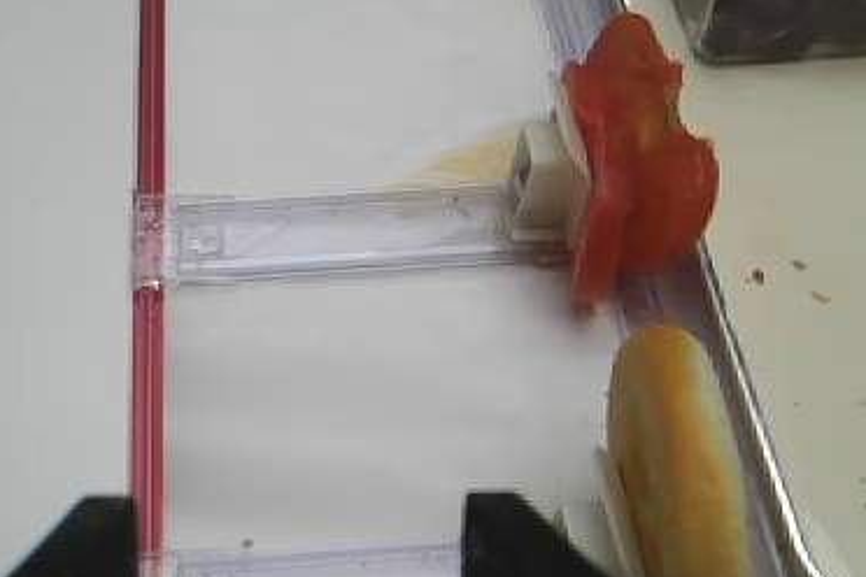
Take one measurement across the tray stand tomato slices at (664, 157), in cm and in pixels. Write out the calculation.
Physical size: about 3.8 cm
Edges: (584, 161), (714, 155)
Size in pixels = sqrt((714 - 584)^2 + (161 - 155)^2) = 130 px
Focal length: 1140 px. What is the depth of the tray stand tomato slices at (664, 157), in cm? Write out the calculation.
Distance = focal length * physical size / size in pixels = 1140 * 3.8 / 130 = 33.3 cm
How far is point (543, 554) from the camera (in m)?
0.101
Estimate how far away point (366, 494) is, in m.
0.353
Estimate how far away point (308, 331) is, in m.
0.387
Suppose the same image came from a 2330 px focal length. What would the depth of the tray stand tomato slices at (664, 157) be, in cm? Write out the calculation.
Distance = focal length * physical size / size in pixels = 2330 * 3.8 / 130 = 68.1 cm
